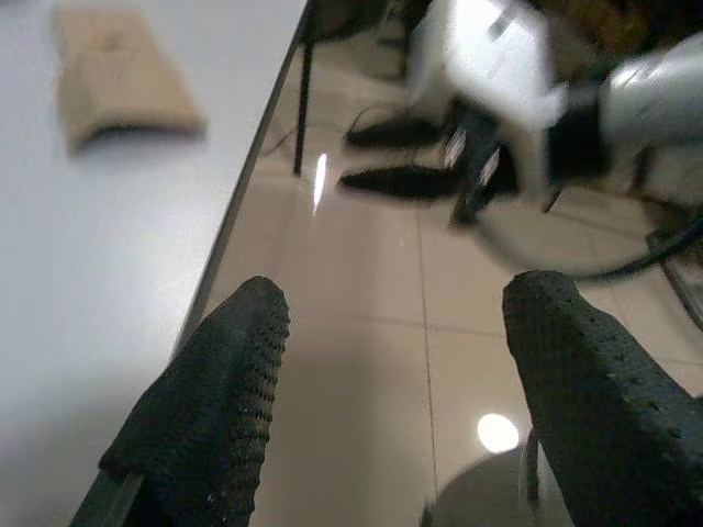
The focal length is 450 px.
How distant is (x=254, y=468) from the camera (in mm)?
74

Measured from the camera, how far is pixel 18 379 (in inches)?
5.69

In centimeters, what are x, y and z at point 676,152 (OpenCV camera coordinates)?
(14.0, -4.9, 19.5)

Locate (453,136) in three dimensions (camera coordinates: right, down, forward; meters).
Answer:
(0.042, -0.054, 0.192)

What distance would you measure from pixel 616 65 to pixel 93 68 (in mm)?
268

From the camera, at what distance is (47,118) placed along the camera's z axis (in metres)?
0.23

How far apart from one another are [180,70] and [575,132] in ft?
0.75

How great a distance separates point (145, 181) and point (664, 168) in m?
0.24

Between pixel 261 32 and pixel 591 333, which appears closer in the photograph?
pixel 591 333

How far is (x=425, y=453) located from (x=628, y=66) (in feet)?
2.68

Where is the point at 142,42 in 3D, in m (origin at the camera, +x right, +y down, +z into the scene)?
(-0.138, -0.143, 0.288)

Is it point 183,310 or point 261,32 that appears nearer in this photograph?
point 183,310

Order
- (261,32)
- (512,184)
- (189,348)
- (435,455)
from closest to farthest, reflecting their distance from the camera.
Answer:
1. (189,348)
2. (512,184)
3. (261,32)
4. (435,455)

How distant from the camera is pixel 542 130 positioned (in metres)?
0.19

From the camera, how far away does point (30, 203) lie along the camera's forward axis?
0.19m

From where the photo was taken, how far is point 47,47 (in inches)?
10.48

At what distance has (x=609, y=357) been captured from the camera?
6.6cm

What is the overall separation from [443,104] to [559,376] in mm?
142

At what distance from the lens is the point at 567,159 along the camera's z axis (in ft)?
0.68

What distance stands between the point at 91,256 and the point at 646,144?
24.0 cm

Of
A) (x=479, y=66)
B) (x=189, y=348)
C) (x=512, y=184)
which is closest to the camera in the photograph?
(x=189, y=348)

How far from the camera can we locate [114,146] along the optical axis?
0.22m
